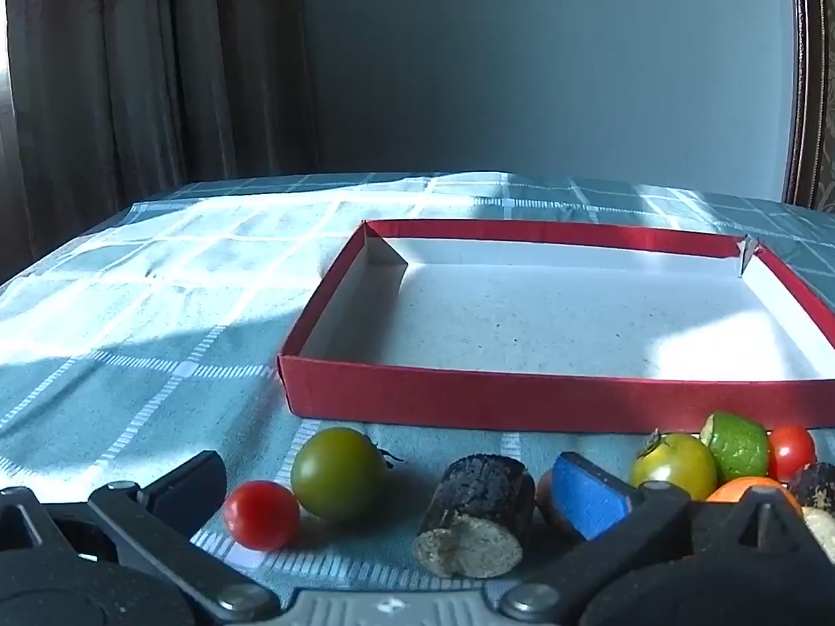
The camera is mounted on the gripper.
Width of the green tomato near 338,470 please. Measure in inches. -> 1.3 inches.
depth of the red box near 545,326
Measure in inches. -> 11.3 inches.
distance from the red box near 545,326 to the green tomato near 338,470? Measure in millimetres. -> 170 millimetres.
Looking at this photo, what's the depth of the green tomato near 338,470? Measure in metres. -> 0.167 metres.
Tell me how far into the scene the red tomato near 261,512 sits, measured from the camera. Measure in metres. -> 0.158 metres.
